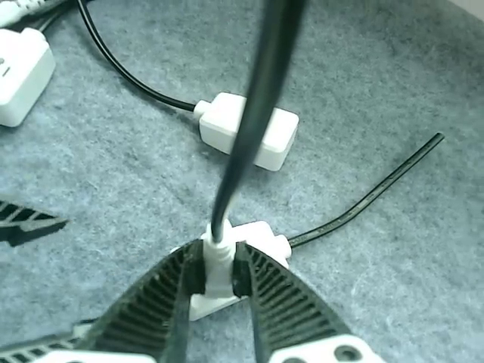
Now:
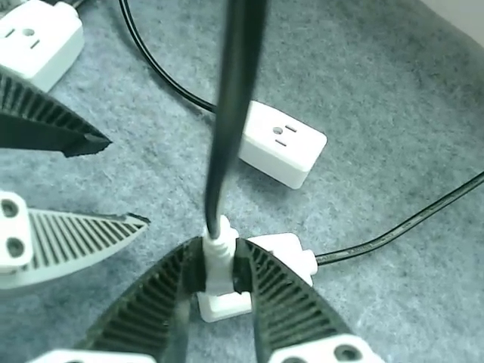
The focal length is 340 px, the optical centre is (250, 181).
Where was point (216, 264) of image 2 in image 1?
moved
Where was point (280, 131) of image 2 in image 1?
moved
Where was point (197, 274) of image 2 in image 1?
on the gripper
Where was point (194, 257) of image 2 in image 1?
on the gripper
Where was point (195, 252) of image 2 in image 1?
on the gripper
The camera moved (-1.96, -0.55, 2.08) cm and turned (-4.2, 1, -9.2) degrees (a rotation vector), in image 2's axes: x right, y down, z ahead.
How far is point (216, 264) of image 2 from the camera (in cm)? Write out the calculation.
Same point in image 1: it moved, so can't triangulate
Estimated depth: about 11.4 cm
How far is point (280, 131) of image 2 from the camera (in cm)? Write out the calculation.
Same point in image 1: it moved, so can't triangulate
Estimated depth: about 18.6 cm
